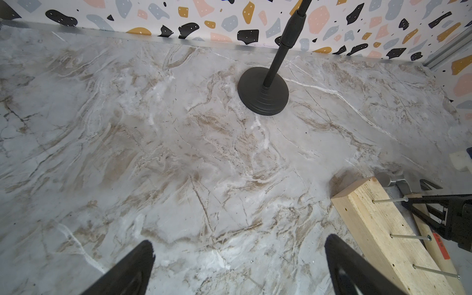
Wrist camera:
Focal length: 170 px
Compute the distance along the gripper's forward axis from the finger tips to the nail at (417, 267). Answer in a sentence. The fingertips would draw even with the nail at (417, 267) after a forward move of 0.088 metres.
